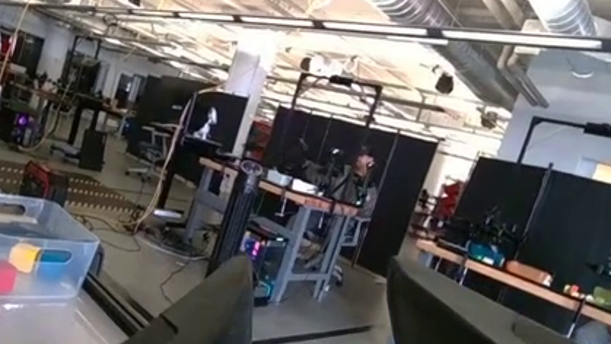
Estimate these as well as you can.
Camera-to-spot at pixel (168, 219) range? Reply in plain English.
I'd say 439 cm.

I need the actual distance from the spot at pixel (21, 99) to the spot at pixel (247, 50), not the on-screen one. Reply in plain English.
Close to 231 cm.

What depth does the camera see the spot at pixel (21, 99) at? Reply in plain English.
449 cm from the camera.

